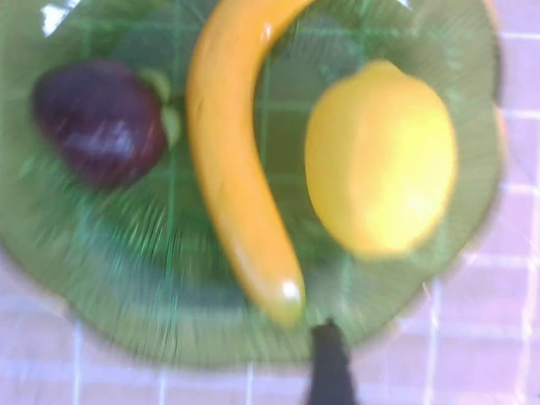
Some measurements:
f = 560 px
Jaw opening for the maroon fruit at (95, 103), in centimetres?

Somewhere near 5.1 cm.

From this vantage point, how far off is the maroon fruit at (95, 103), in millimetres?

252 mm.

